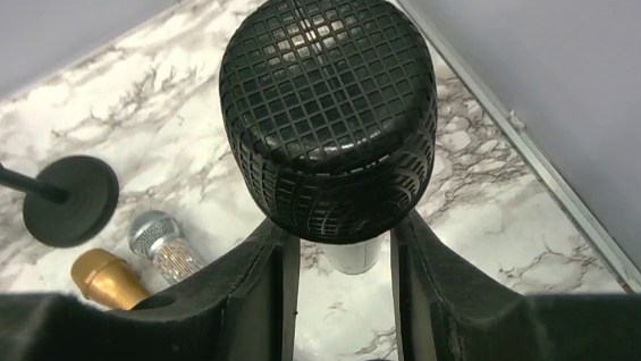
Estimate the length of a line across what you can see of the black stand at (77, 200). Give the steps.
Physical size ≈ 11.0 cm
Endpoints: (23, 207), (117, 195)
Size in pixels = √((117 − 23)² + (207 − 195)²) = 95 px
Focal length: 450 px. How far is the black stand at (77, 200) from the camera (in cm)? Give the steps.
Distance from the camera = focal length × physical size ÷ size in pixels = 450 × 11.0 ÷ 95 = 52.1 cm
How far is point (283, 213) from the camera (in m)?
0.095
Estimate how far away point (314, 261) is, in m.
0.468
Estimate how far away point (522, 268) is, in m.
0.444
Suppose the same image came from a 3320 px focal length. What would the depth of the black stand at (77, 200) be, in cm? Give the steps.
Distance from the camera = focal length × physical size ÷ size in pixels = 3320 × 11.0 ÷ 95 = 384.4 cm
